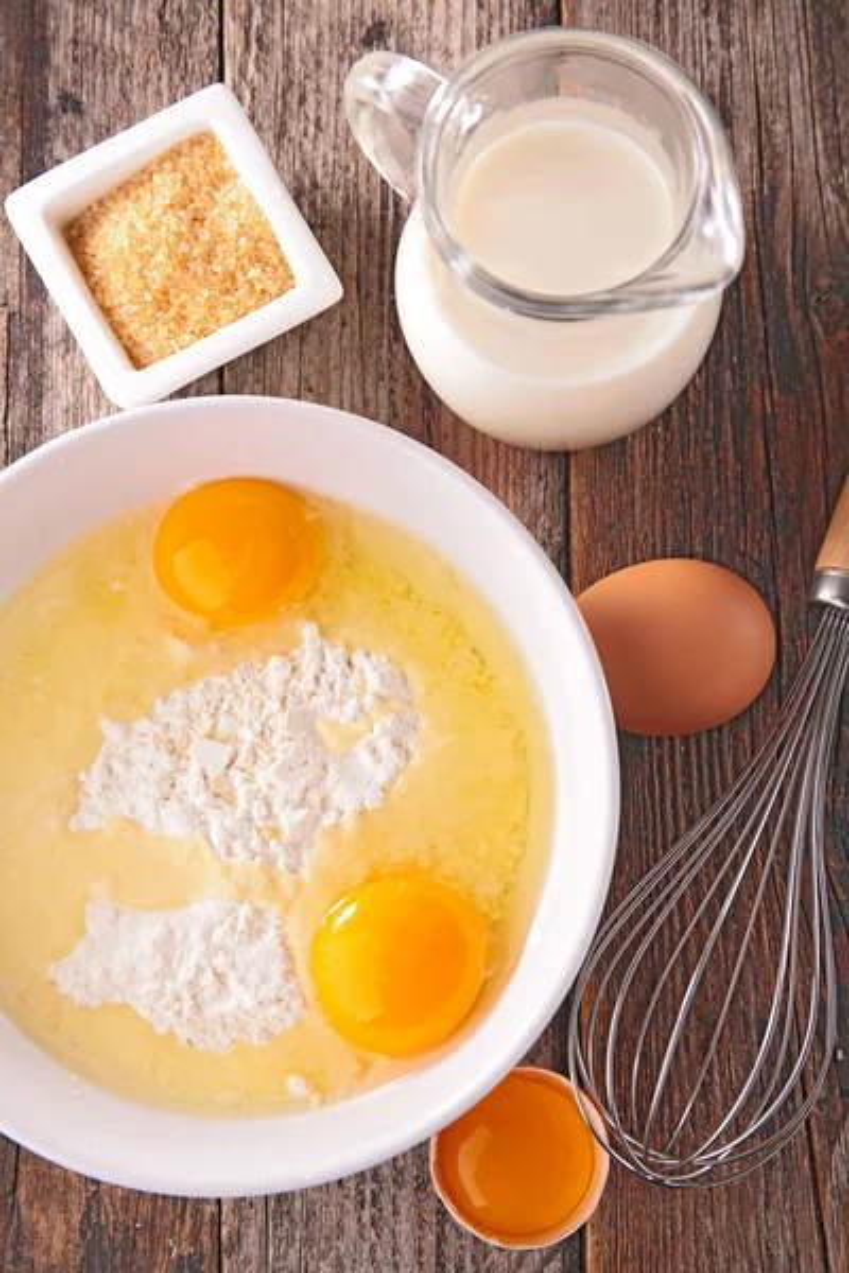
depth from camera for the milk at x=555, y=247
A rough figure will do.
Around 55cm
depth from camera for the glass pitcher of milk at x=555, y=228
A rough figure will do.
Around 56cm
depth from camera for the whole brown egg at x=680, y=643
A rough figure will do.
Around 62cm
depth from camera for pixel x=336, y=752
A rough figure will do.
Around 62cm
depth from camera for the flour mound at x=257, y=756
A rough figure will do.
Around 62cm
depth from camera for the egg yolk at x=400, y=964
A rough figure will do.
Around 60cm
